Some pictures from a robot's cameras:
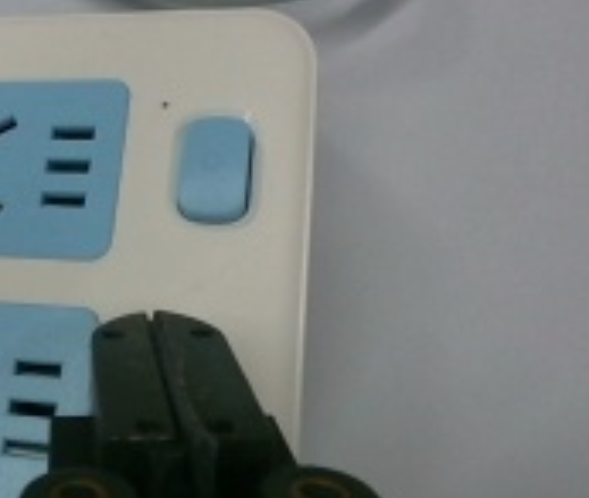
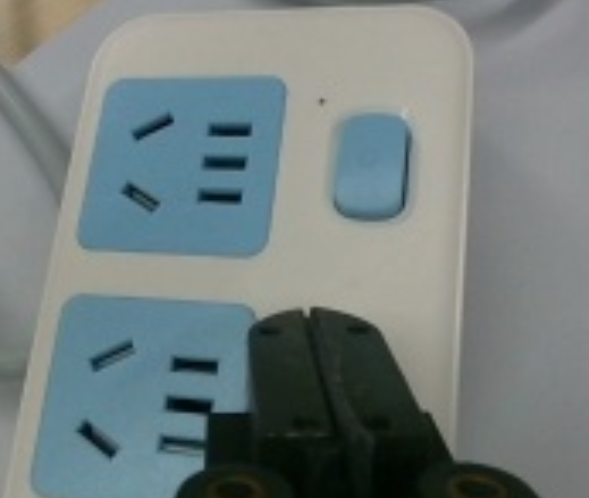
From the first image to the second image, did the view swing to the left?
Yes.
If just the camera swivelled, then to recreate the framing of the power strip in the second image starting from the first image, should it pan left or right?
Left.
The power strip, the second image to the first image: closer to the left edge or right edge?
Left edge.
